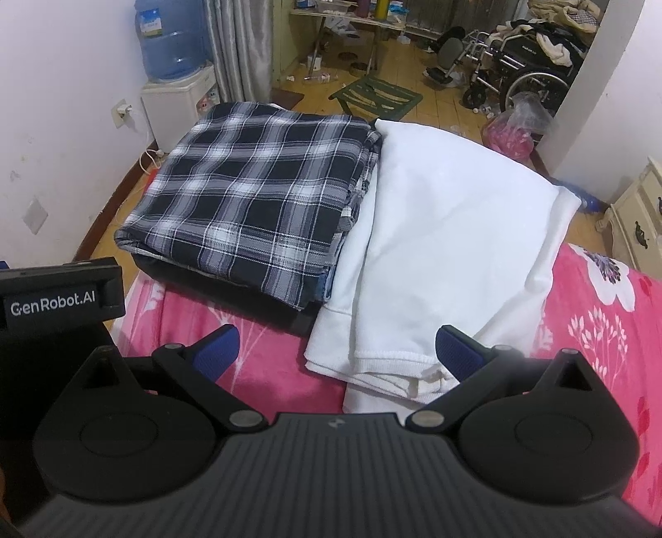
- How much distance lies between the surface at [187, 47] and the surface at [247, 251], point to point, in inches? Tell me briefly.
- The surface at [247, 251] lies at a distance from the surface at [187, 47] of about 46.6 inches.
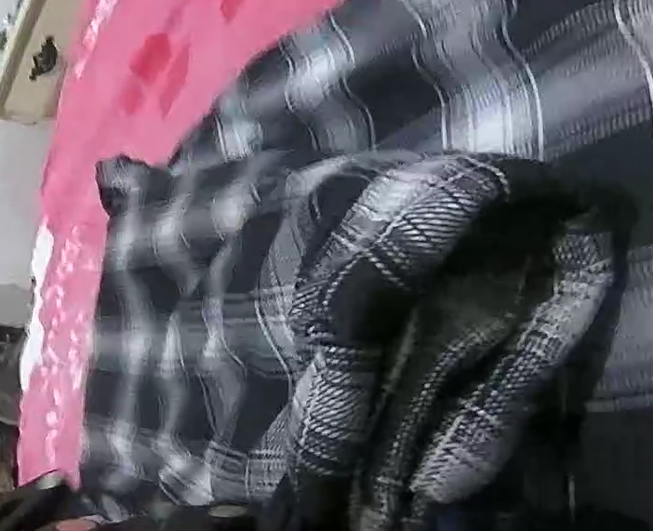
- How much distance lies between the surface at [59, 365] and the surface at [568, 46], point to point, in inches? Tell me briefly.
- The surface at [568, 46] lies at a distance from the surface at [59, 365] of about 17.0 inches.
